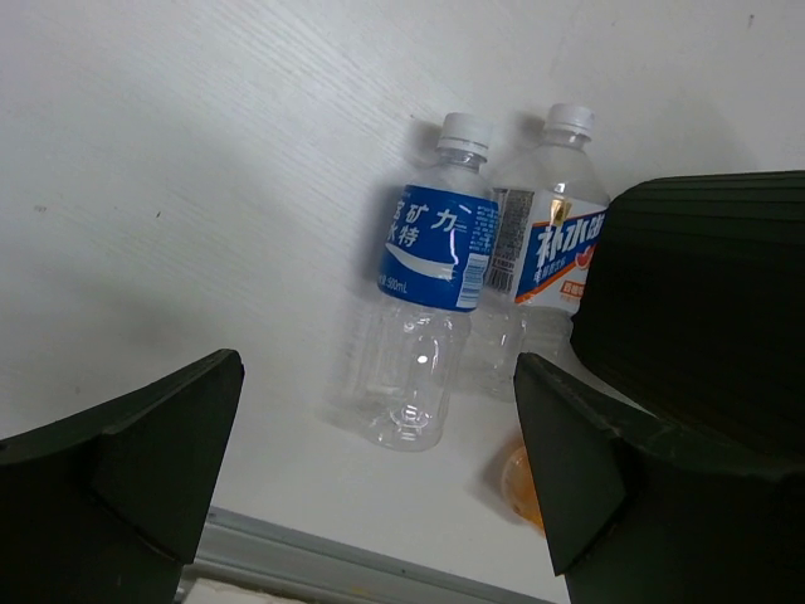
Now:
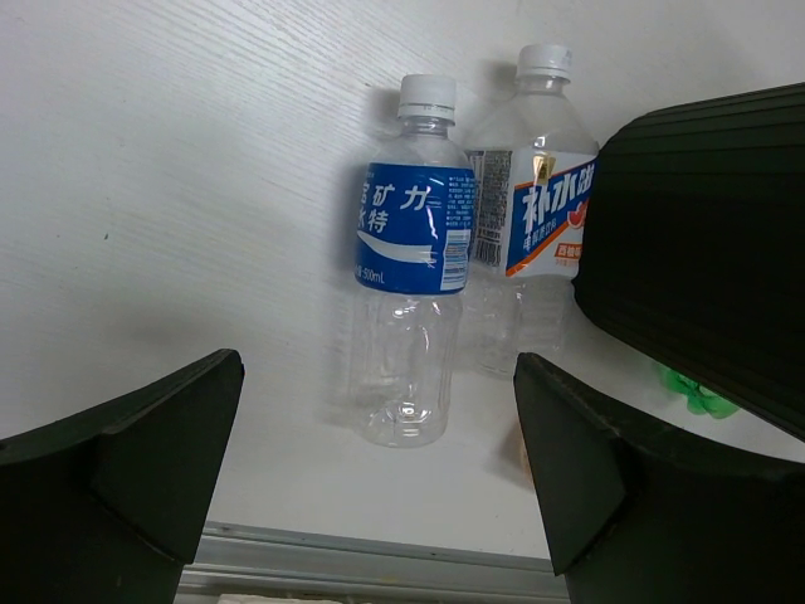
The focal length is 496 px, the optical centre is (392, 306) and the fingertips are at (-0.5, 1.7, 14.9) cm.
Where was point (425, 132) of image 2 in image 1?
[460, 164]
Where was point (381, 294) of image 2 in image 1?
[400, 305]
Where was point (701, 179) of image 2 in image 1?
[699, 240]
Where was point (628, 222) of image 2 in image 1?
[628, 271]
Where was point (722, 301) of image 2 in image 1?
[706, 349]
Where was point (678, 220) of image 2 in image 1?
[675, 274]
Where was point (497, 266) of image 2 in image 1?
[507, 293]
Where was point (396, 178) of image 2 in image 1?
[431, 200]
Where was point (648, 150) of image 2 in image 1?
[654, 210]
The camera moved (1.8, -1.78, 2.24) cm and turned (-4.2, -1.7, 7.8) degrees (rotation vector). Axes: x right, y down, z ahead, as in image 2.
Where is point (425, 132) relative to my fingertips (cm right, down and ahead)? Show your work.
Match in image 1: (460, 164)
Lens distortion: small
Corrected for the turn = (460, 164) rotated by (4.2, 1.7, -7.8) degrees = (454, 114)
Parallax in x = 454 - 425 = 29 px
Pixels from centre = 454 - 392 = 62 px
Depth = (focal length · move right - pixels from centre · move ahead) / parallax = (496 · 1.8 - 62 · 2.24) / 29 = (892.8 - 138.88) / 29 = 753.92 / 29 = 26.0 cm
Right of the camera = (x - centre x) · depth / focal length = (425 - 392) · 26.0 / 496 = 1.7 cm
Down from the camera = (y - centre y) · depth / focal length = (132 - 306) · 26.0 / 496 = -9.1 cm
From the fingertips = (right, down, depth) - fingertips = (1.7, -9.1, 26.0) - (-0.5, 1.7, 14.9) = (2.2, -10.8, 11.1) cm
Between the fingers? no
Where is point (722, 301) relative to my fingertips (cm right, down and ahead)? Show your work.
Match in image 1: (706, 349)
Lens distortion: small
Corrected for the turn = (706, 349) rotated by (4.2, 1.7, -7.8) degrees = (727, 268)
Parallax in y = 268 - 301 = -33 px
Pixels from centre = 268 - 306 = -38 px
Depth = (focal length · move down - pixels from centre · move ahead) / parallax = (496 · (-1.78) - (-38) · 2.24) / (-33) = (-882.88 - (-85.12)) / (-33) = -797.76 / (-33) = 24.2 cm
Right of the camera ≈ 16.3 cm
Down from the camera ≈ -0.3 cm
From the fingertips = (right, down, depth) - fingertips = (16.3, -0.3, 24.2) - (-0.5, 1.7, 14.9) = (16.8, -2.0, 9.3) cm
Between the fingers? no
